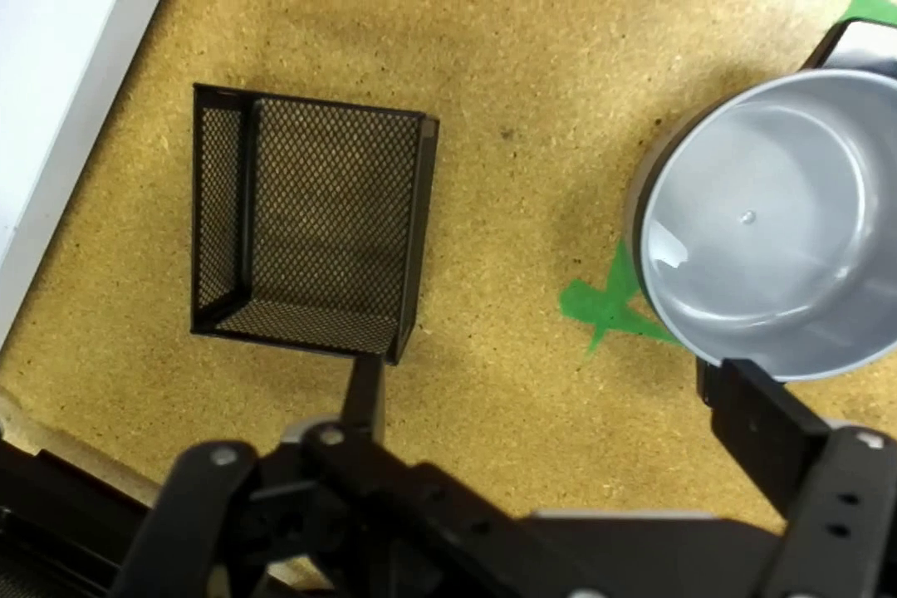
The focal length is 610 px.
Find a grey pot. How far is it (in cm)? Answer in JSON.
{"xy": [796, 248], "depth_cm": 29.7}
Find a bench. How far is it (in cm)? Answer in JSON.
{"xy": [507, 199], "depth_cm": 30.8}
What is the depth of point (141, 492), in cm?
36.2
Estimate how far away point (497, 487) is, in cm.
34.9
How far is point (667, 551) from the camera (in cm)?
8.8
